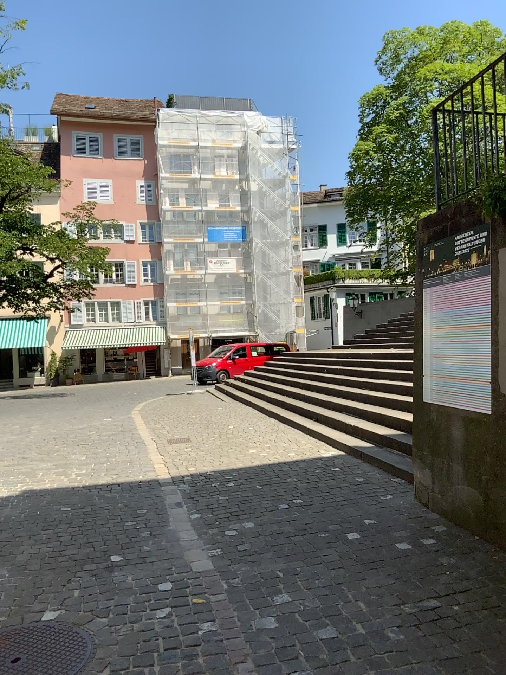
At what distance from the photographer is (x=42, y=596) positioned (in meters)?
3.30

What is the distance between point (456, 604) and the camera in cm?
293

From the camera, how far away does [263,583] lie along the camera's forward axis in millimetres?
3336

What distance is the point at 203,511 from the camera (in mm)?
4785

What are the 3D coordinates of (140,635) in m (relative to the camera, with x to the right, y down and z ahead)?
(-0.57, 1.49, 2.80)

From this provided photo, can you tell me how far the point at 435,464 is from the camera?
4465mm

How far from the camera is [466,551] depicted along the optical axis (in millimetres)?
3584

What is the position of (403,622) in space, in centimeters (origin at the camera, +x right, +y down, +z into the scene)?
(74, 142, 279)

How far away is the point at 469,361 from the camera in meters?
4.00

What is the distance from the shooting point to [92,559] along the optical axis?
3852mm

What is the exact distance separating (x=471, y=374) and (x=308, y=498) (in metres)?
1.86

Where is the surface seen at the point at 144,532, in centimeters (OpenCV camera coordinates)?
(-84, 152, 433)

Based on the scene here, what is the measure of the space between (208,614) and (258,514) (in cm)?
166

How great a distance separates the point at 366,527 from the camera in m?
4.15
